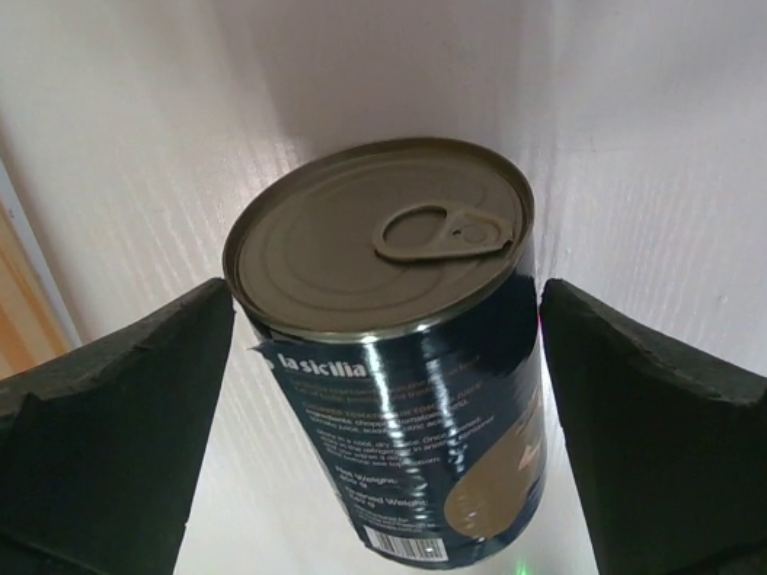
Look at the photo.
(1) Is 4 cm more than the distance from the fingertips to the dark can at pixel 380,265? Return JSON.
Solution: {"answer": true}
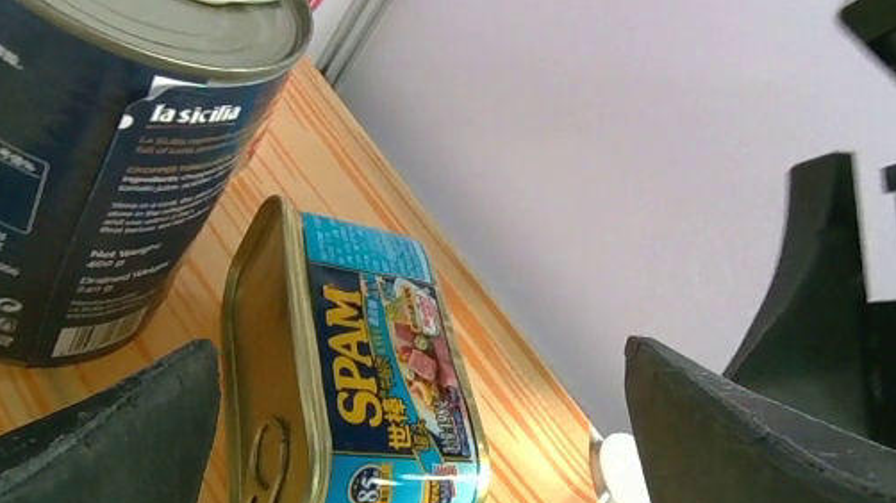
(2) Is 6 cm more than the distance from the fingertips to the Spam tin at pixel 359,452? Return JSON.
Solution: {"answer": true}
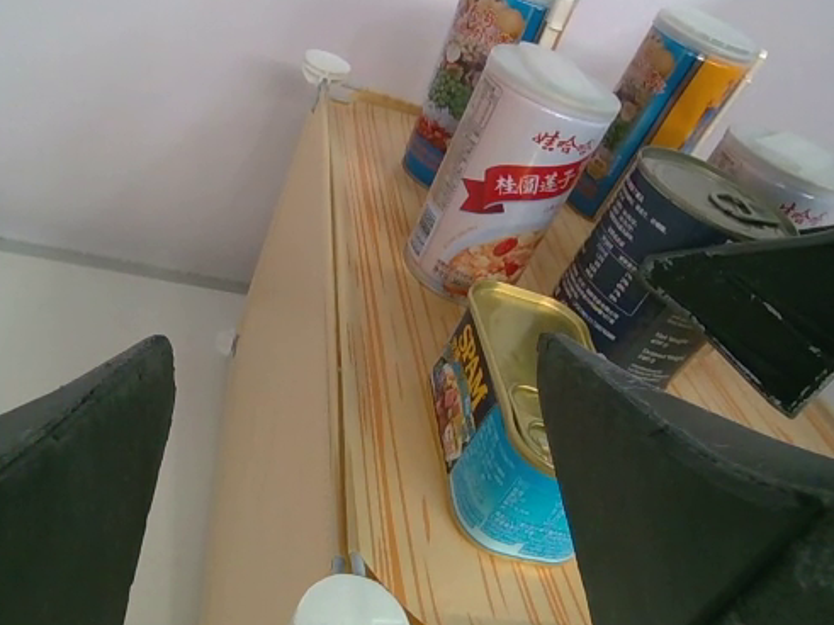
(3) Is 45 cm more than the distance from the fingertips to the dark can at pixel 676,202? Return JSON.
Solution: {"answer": true}
